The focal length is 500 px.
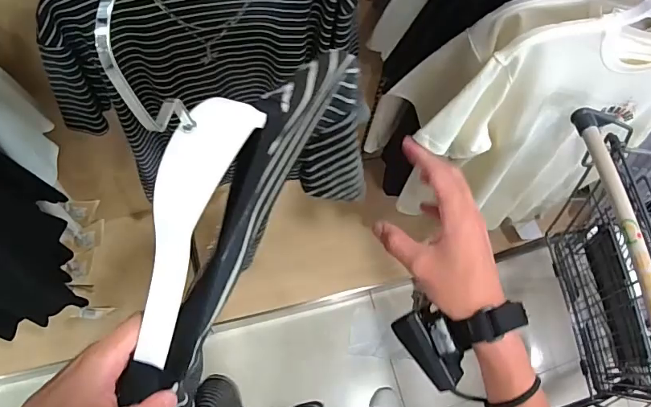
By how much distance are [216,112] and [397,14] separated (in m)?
0.646

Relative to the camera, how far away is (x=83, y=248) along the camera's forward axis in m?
1.084

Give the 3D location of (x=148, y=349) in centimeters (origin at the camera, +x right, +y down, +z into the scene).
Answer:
(-11.0, 8.8, 28.3)

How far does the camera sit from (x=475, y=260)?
36.0cm

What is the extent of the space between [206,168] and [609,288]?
2.864ft

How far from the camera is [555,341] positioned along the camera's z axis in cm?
143.1

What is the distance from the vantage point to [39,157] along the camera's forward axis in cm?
74.1

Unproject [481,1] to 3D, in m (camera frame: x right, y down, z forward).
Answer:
(0.221, -0.296, 0.646)

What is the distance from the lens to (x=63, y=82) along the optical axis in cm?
70.9

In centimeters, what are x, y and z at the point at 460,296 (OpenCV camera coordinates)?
(10.1, 6.8, 35.5)

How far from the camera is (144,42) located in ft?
2.338

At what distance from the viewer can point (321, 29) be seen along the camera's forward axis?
2.569ft

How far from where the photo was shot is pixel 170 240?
278mm

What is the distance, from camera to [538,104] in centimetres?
69.1
